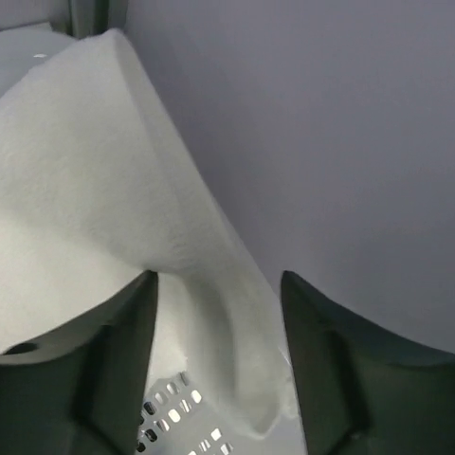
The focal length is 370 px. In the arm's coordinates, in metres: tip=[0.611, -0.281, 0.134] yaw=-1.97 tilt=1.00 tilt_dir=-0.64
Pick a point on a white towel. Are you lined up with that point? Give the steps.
White towel: pixel (70, 190)
Going straight down, the gripper lands at: (206, 278)
Offset right in the picture ≈ -0.058 m
Offset up in the picture ≈ 0.039 m
Picture right, in the arm's axes = (cos(yaw), sin(yaw)) = (cos(-1.97), sin(-1.97)) = (-0.389, -0.921)
Picture up, in the arm's axes = (-sin(yaw), cos(yaw)) = (0.921, -0.389)
Move = offset right * picture right + offset up * picture up = -0.058 * (-0.389, -0.921) + 0.039 * (0.921, -0.389) = (0.058, 0.038) m
New position = tip + move = (0.611, -0.281) + (0.058, 0.038) = (0.669, -0.243) m
Length of the move = sqrt(0.058^2 + 0.038^2) = 0.069 m
Lined up (within 0.02 m)? 0.069 >= 0.02, so no
